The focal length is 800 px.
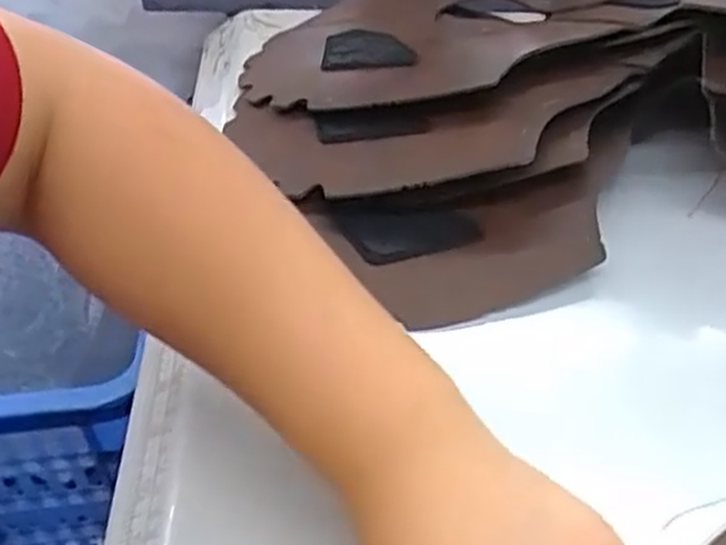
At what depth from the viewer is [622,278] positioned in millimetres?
434

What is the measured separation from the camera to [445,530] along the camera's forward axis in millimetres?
255

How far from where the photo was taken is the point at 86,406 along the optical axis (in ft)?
1.825

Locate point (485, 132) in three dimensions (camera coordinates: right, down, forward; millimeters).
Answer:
(69, -79, 443)

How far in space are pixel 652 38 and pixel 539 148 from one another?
126 millimetres

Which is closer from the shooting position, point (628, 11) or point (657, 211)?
point (657, 211)

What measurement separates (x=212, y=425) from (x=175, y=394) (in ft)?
0.085

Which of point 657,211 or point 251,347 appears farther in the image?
point 657,211

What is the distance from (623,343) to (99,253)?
0.276 metres

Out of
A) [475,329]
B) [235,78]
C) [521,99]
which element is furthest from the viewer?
[235,78]

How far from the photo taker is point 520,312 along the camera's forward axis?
1.372 feet

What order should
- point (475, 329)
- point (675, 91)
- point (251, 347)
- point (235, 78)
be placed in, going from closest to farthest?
point (251, 347) < point (475, 329) < point (675, 91) < point (235, 78)

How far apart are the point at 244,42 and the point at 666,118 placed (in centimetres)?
30.2

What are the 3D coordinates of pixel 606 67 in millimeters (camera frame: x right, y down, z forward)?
(151, -128, 485)

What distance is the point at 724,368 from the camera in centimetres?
44.1

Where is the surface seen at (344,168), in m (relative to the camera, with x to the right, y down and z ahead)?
(-0.010, -0.059, 0.450)

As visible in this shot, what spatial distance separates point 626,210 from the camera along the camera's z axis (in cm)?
45.4

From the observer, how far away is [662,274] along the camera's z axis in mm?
442

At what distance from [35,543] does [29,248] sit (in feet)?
0.790

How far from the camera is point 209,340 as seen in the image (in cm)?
30.8

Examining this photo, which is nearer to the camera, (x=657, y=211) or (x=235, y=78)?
(x=657, y=211)

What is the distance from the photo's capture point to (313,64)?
524mm

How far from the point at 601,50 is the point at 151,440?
0.350 meters
